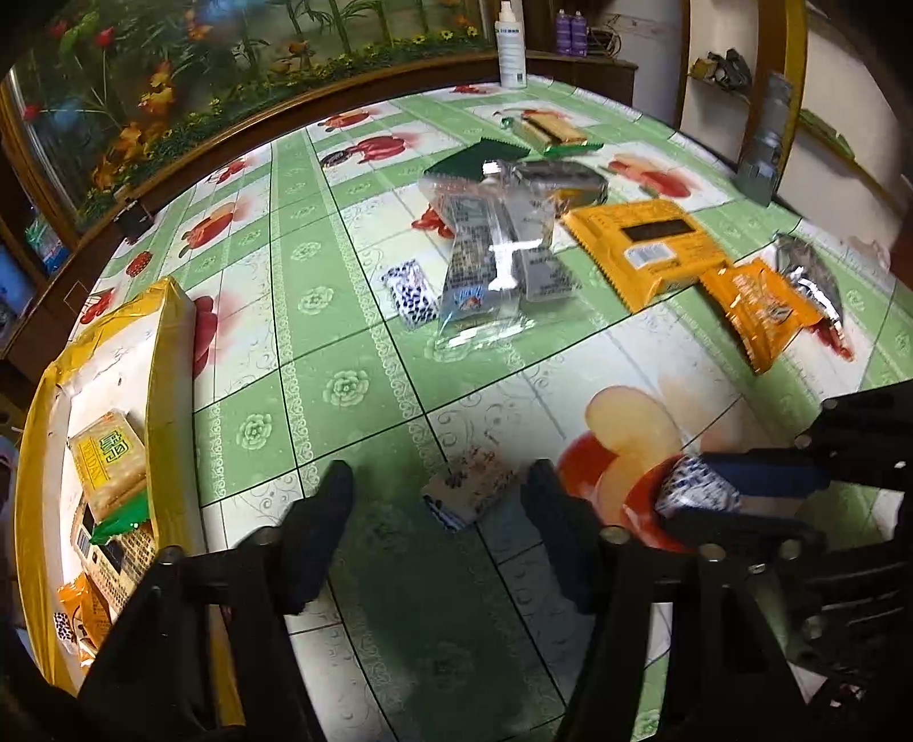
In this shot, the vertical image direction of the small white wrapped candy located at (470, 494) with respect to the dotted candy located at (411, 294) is down.
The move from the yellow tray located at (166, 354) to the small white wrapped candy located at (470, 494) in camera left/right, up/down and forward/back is 16.2cm to the right, 5.3cm down and 3.2cm back.
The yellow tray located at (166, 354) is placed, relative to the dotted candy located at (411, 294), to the left in this shot.
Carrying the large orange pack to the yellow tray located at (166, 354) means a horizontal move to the left in the frame.
